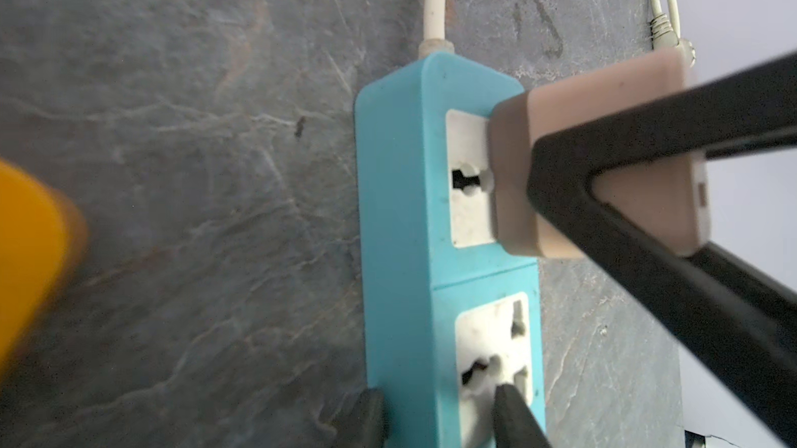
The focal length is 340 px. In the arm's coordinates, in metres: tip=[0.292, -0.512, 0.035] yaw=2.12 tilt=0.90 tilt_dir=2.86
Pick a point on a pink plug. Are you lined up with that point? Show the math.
Pink plug: pixel (647, 202)
Going straight down, the gripper lands at: (428, 410)
Gap right in the picture ≈ 0.010 m
Gap up in the picture ≈ 0.050 m
Picture right, in the arm's axes = (cos(yaw), sin(yaw)) = (cos(2.12), sin(2.12)) = (-0.522, 0.853)
Picture up, in the arm's axes = (-sin(yaw), cos(yaw)) = (-0.853, -0.522)
Move = gap right * picture right + gap up * picture up = 0.010 * (-0.522, 0.853) + 0.050 * (-0.853, -0.522) = (-0.048, -0.018) m
New position = tip + move = (0.292, -0.512) + (-0.048, -0.018) = (0.244, -0.530) m
Length of the move = sqrt((-0.048)^2 + (-0.018)^2) = 0.051 m
Lined up (within 0.02 m)? 0.051 >= 0.02, so no
